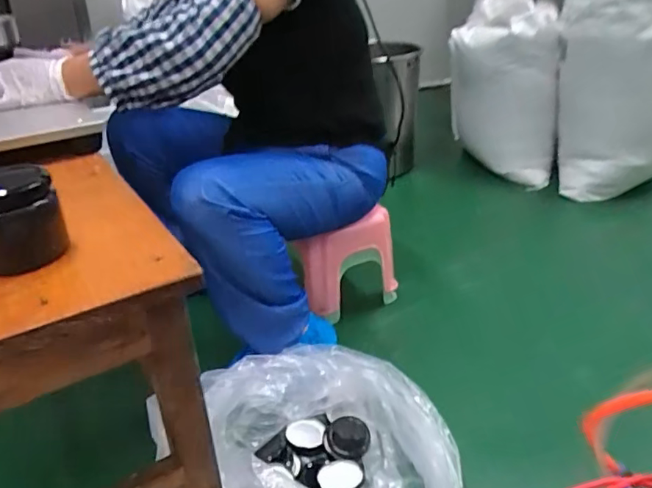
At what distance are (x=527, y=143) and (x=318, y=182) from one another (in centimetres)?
94.4

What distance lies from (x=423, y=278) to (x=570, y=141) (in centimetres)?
63.1

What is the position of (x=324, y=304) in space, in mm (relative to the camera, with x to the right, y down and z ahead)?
(-4, 117, 1041)

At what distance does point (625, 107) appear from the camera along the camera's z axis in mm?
1335

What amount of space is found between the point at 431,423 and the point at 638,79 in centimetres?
103.3

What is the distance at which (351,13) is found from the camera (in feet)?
2.717

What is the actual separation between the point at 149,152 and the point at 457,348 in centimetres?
72.2

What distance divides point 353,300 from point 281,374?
313mm

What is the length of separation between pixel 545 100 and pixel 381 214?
75.7 centimetres

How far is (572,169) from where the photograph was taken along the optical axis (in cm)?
147.2

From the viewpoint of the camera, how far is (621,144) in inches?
55.05

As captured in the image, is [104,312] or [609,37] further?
[609,37]

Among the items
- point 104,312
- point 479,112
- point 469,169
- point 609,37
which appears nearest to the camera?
point 104,312

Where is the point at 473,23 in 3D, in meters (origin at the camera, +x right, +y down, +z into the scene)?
(0.430, -0.645, 1.509)

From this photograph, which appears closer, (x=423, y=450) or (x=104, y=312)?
(x=104, y=312)

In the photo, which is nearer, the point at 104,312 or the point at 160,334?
the point at 104,312

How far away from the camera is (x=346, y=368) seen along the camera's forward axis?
0.822 m

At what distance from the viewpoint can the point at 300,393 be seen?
0.852 m

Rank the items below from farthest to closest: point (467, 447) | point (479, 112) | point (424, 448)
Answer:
point (479, 112), point (467, 447), point (424, 448)

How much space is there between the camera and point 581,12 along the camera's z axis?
1.261 meters

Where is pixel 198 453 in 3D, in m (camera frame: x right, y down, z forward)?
(-0.115, 0.187, 0.481)

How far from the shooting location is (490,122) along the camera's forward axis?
155.0cm

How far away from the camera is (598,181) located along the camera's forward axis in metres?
1.447
